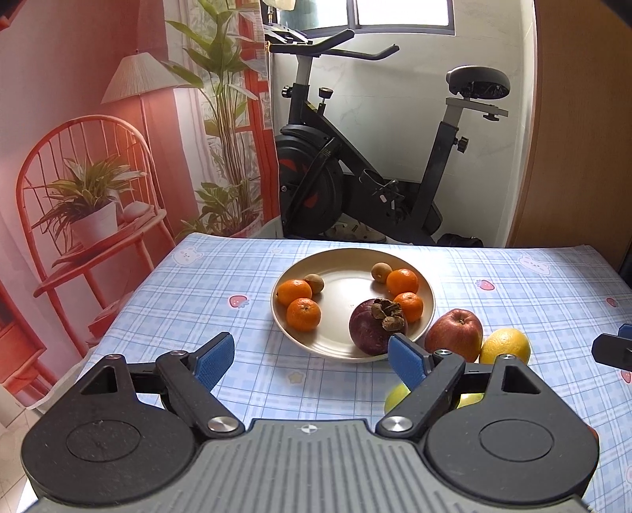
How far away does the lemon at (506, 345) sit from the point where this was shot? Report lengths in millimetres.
224
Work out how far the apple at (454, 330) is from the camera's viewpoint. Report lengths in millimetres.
247
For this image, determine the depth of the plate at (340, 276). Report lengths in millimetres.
401
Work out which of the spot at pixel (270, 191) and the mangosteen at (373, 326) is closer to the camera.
mangosteen at (373, 326)
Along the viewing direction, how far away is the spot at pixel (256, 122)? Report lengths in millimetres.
957
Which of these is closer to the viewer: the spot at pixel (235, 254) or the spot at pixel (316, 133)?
spot at pixel (235, 254)
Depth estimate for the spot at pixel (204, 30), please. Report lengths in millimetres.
644
